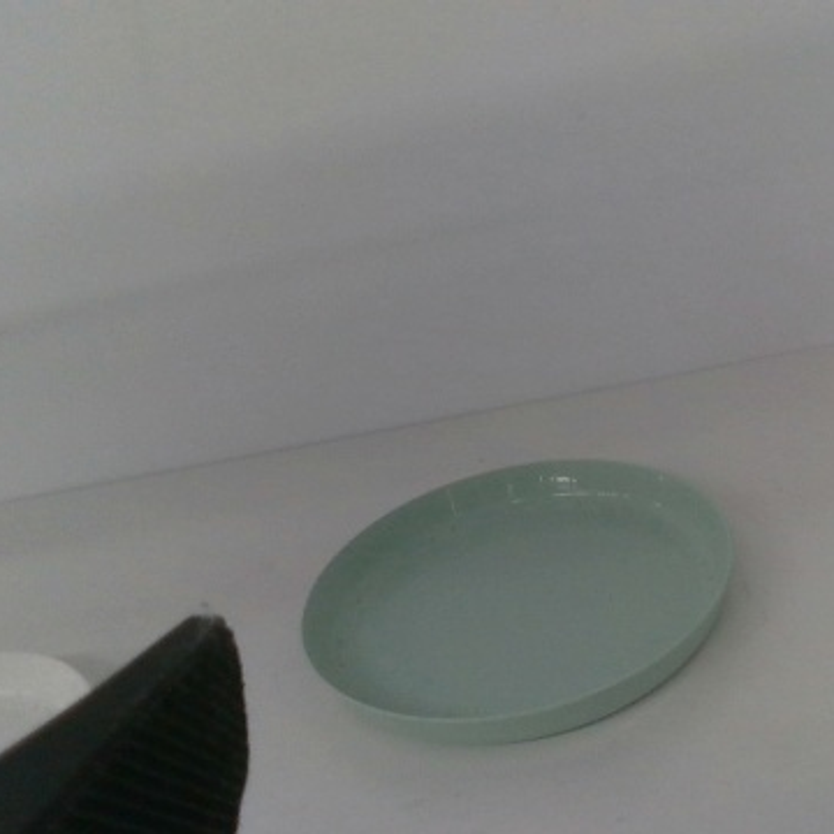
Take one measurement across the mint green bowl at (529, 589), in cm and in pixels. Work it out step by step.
Physical size ≈ 18.0 cm
Edge pixels: (309, 656), (734, 550)
Apparent size = √((734 - 309)² + (656 - 550)²) = 438 px
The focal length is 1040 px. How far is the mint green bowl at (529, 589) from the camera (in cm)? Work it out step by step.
Distance = focal length · physical size / apparent size = 1040 · 18.0 / 438 = 42.7 cm
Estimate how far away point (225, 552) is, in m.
0.558
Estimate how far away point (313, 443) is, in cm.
66.2
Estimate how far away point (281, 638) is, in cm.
47.1
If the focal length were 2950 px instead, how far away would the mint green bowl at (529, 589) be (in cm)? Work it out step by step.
Distance = focal length · physical size / apparent size = 2950 · 18.0 / 438 = 121.2 cm
